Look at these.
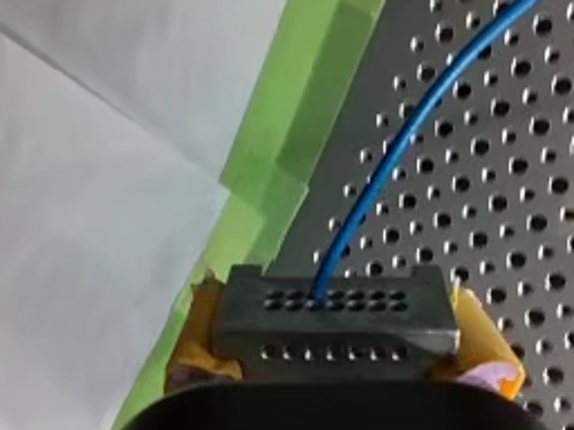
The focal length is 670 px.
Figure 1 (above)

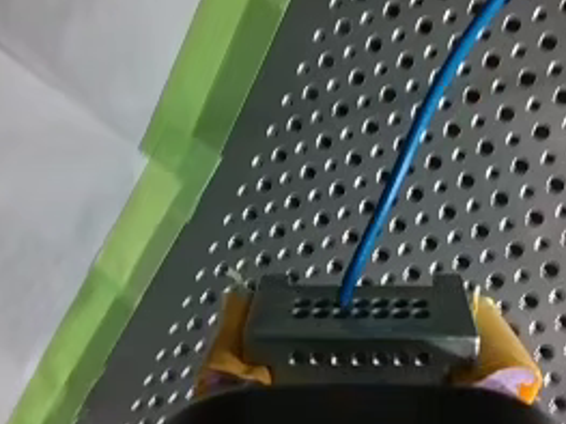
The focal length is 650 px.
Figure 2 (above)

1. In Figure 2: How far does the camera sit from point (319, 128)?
36.5 cm
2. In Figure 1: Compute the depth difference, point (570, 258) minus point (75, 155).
-12.8 cm
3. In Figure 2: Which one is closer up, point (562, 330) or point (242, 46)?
point (562, 330)
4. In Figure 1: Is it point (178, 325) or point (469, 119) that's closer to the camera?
point (469, 119)
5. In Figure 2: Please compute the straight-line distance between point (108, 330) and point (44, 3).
21.2 cm
